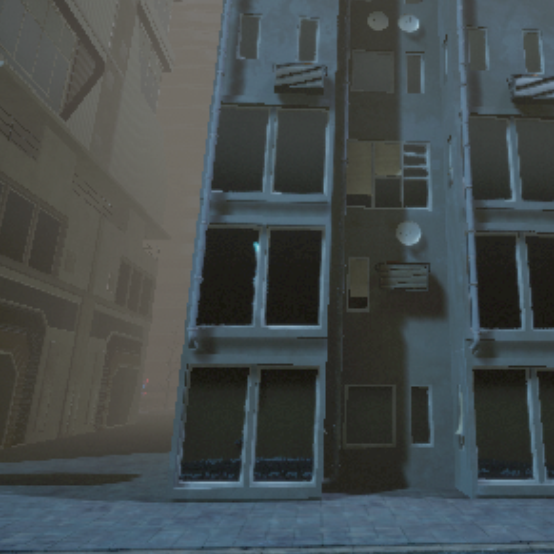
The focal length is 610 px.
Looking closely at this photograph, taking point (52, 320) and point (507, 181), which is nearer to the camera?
point (507, 181)

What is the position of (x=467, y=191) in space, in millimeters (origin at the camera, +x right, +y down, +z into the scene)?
(4445, -1979, 13628)

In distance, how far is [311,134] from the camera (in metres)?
14.6

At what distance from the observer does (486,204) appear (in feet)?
45.3

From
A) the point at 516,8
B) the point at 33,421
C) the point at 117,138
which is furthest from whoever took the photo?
the point at 117,138

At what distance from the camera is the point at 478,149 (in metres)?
14.3

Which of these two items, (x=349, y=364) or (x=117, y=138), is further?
(x=117, y=138)

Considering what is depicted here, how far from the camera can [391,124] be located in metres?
16.0

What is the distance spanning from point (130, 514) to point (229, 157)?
738 centimetres

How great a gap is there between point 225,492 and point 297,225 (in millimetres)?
5465

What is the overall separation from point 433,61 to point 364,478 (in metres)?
10.8

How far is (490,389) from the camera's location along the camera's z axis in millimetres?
13405

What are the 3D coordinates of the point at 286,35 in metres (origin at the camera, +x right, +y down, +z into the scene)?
(0.22, -6.21, 14.97)

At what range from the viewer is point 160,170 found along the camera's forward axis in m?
43.2

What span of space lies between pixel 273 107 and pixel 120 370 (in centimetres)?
2702

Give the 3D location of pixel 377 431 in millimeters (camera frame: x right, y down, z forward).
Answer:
(2437, 3435, 14910)

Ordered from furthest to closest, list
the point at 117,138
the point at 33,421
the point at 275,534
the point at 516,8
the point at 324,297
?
the point at 117,138 → the point at 33,421 → the point at 516,8 → the point at 324,297 → the point at 275,534

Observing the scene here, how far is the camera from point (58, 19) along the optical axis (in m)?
26.7

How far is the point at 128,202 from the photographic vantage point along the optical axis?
36171mm

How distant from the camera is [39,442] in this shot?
28.3 meters

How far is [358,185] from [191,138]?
67613 millimetres

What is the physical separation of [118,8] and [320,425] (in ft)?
88.6

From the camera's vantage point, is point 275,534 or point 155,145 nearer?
point 275,534
